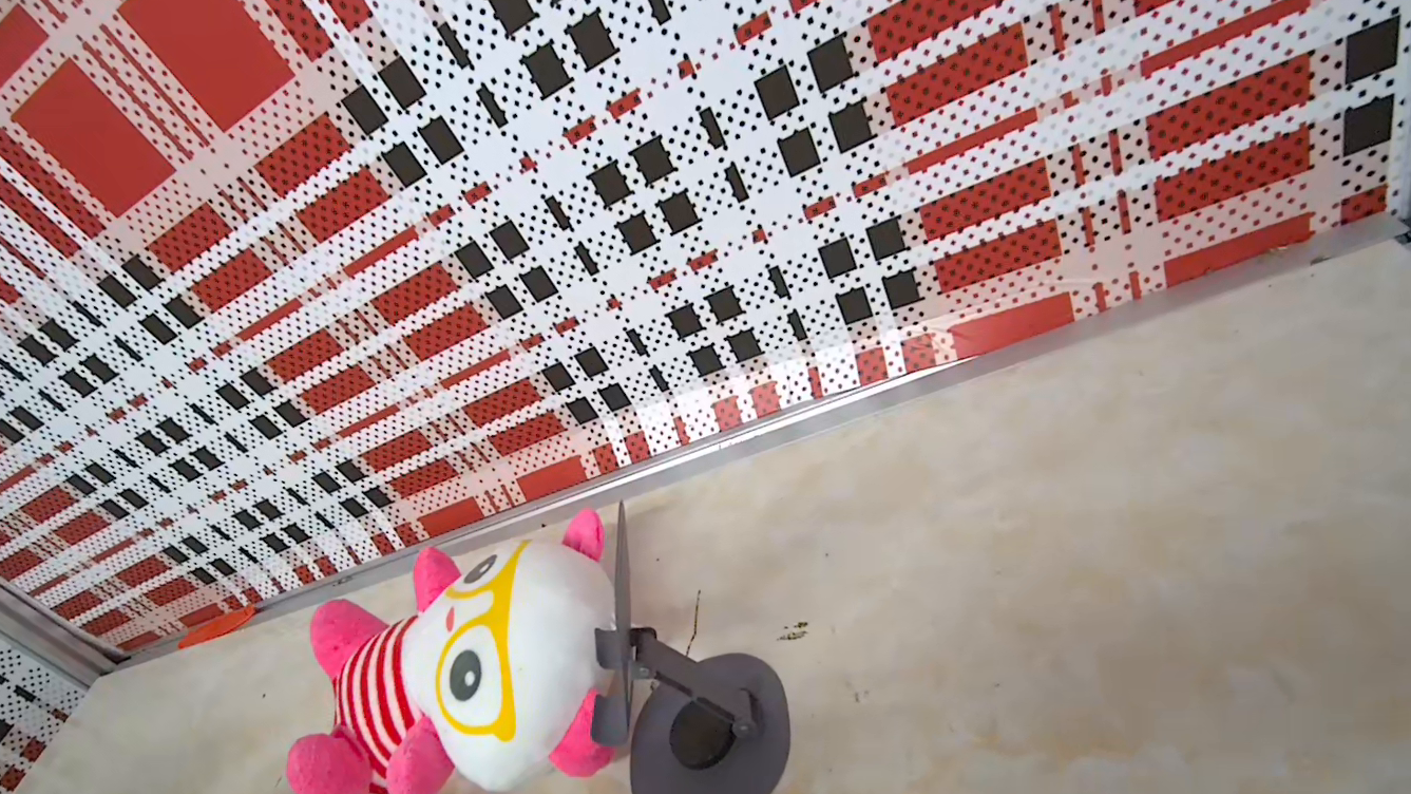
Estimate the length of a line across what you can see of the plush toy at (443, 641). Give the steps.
Actual span ≈ 12.5 cm
Opposite edges: (428, 548), (466, 775)
Apparent span = √((466 - 428)² + (775 - 548)²) = 230 px
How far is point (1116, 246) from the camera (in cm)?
40.1
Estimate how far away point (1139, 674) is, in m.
0.261
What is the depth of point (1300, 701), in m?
0.232
